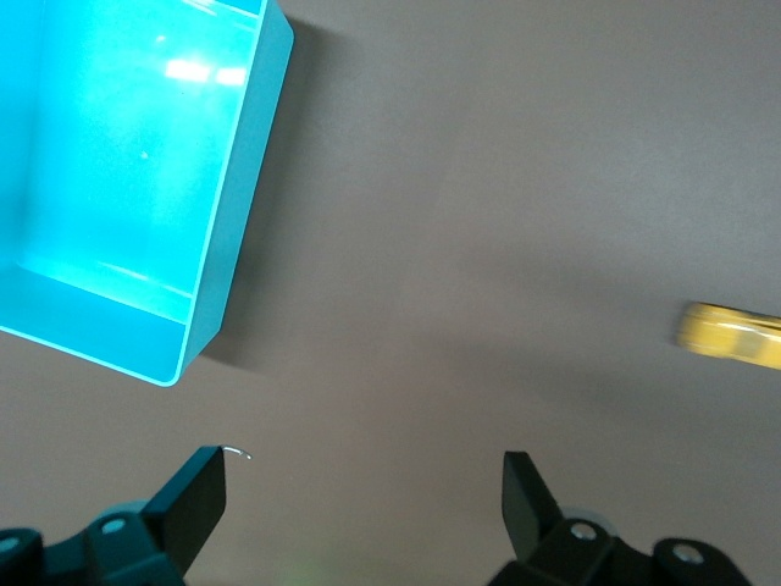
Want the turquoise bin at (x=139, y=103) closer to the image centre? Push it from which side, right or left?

Left.

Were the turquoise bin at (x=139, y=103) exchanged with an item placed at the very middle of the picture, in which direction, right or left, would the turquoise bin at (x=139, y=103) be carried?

Right.

